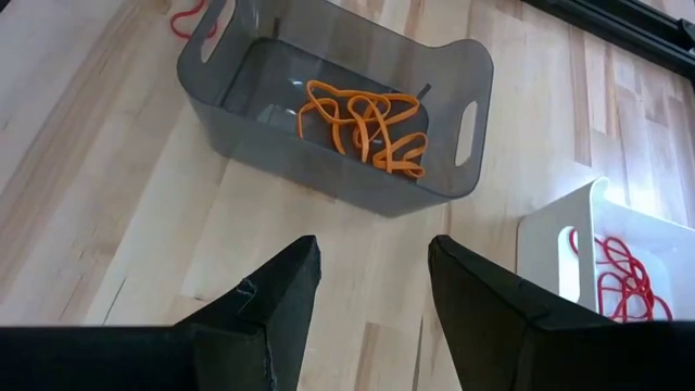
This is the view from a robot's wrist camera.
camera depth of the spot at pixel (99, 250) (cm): 23
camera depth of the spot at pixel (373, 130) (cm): 30
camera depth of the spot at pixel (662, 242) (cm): 33
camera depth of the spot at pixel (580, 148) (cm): 38
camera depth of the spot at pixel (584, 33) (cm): 45
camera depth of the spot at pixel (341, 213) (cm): 28
